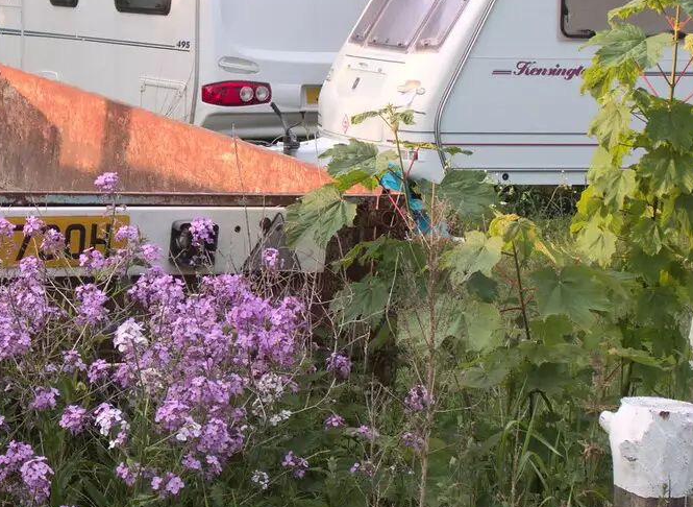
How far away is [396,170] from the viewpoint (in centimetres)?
480

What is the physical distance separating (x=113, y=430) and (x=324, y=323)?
1128 millimetres

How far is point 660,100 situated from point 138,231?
1374mm

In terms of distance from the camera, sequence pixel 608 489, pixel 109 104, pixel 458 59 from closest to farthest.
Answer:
pixel 608 489 < pixel 109 104 < pixel 458 59

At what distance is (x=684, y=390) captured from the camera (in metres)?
4.77

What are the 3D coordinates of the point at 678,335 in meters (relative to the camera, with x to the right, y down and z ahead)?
(0.83, 0.20, 4.67)

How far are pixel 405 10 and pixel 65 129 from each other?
3.88 metres

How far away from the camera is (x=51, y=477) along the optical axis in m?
3.91

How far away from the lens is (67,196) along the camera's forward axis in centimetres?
469

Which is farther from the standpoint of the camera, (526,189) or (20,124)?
(526,189)

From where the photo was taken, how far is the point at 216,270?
4.93 meters

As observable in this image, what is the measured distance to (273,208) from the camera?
16.3ft

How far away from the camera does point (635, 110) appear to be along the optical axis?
15.2 feet

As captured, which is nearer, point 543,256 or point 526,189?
point 543,256

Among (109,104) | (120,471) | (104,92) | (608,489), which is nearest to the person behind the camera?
(120,471)

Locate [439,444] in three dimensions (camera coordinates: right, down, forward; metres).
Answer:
(0.21, 0.43, 4.17)

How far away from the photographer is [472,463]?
431 centimetres

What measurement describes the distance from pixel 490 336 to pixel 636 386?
725mm

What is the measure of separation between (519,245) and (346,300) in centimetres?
44

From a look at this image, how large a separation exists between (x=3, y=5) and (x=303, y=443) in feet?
35.1

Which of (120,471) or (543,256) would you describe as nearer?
(120,471)

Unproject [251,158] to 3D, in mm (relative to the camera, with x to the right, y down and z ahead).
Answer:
(-297, -300, 5692)

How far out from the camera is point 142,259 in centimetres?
459
